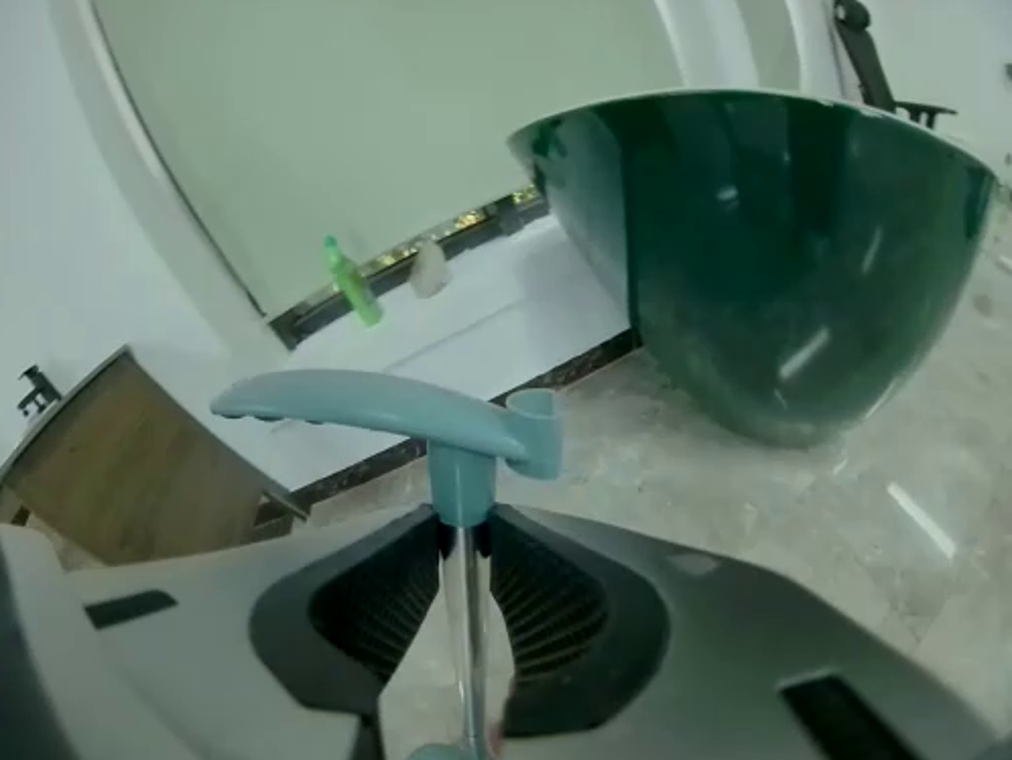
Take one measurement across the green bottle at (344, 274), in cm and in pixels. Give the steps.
Real span ≈ 23.5 cm
Endpoints: (323, 243), (376, 322)
Apparent span = √((376 - 323)² + (322 - 243)²) = 95 px
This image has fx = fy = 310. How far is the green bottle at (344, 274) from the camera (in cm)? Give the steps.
Depth = focal length × real span / apparent span = 310 × 23.5 / 95 = 76.7 cm
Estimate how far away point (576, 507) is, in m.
0.648
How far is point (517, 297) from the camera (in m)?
0.759
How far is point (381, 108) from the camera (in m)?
0.615
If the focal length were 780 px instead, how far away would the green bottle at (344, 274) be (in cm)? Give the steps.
Depth = focal length × real span / apparent span = 780 × 23.5 / 95 = 192.9 cm
